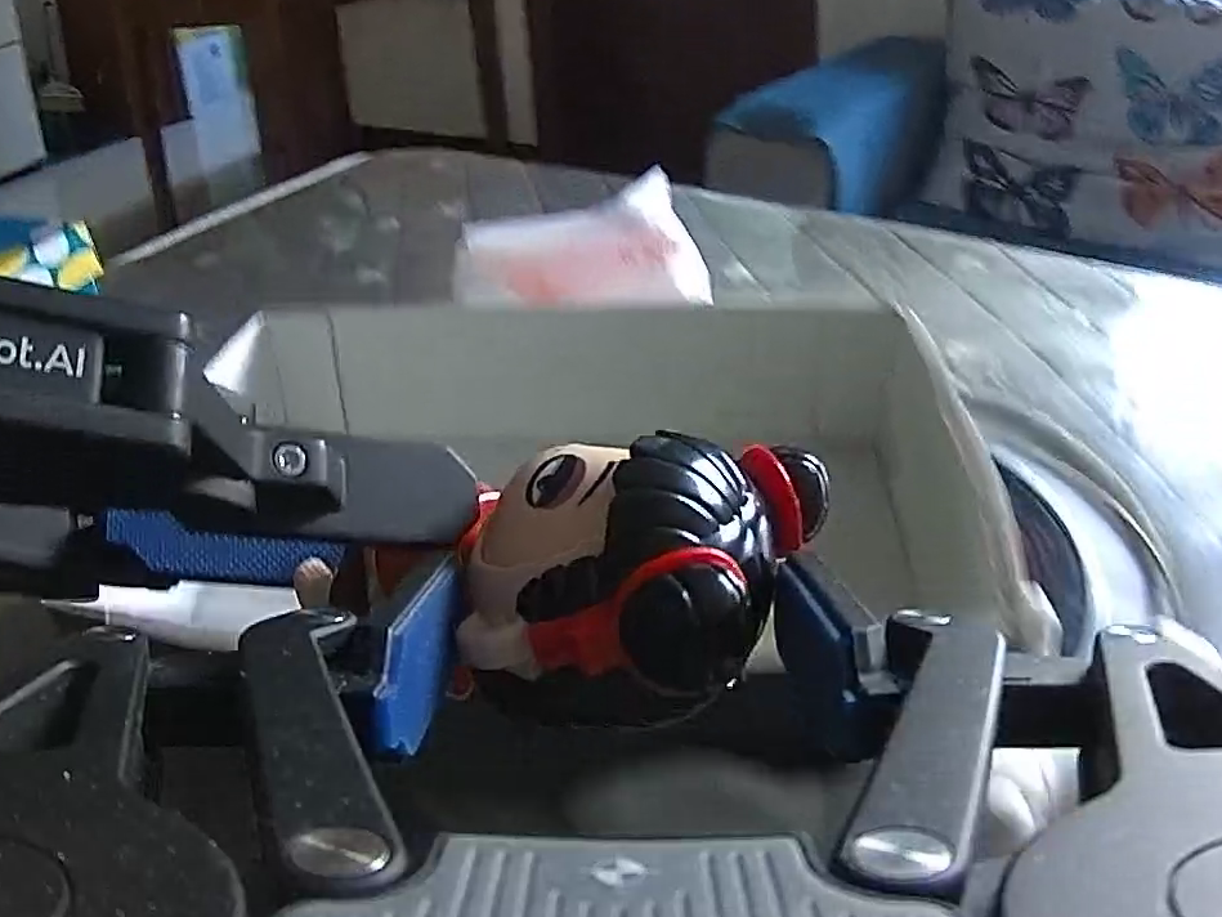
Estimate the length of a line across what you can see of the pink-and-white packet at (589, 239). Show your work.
Physical size ≈ 12.1 cm
Edge pixels: (458, 243), (690, 236)
Size in pixels = √((690 − 458)² + (243 − 236)²) = 232 px
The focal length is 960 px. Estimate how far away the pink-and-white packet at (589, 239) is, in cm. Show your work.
Depth = focal length × physical size / size in pixels = 960 × 12.1 / 232 = 50.1 cm
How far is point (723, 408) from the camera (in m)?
0.419
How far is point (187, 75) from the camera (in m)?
4.110
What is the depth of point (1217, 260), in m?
1.316
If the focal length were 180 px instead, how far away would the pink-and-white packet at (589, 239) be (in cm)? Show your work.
Depth = focal length × physical size / size in pixels = 180 × 12.1 / 232 = 9.4 cm
